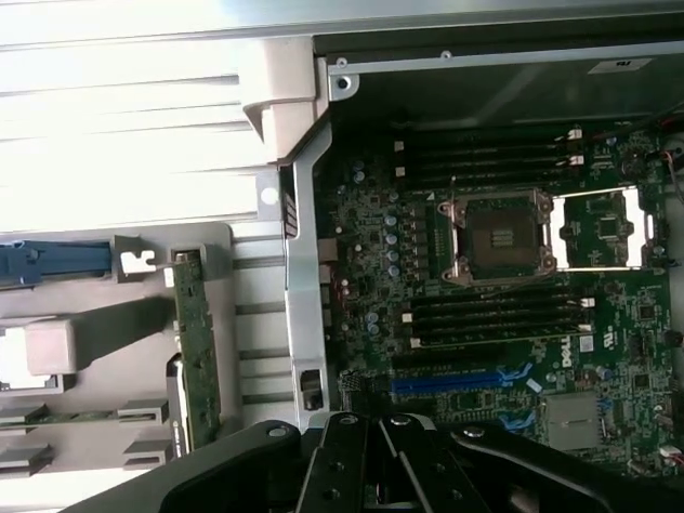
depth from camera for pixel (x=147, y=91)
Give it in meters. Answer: That's 0.365 m.
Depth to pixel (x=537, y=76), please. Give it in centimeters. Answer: It's about 25.4 cm away.
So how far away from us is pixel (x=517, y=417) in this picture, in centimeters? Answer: Its depth is about 35.7 cm.
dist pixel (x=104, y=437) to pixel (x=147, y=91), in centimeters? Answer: Close to 30.1 cm.
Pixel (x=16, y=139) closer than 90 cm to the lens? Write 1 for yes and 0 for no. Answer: 1
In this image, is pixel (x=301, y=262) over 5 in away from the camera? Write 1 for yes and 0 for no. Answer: 1
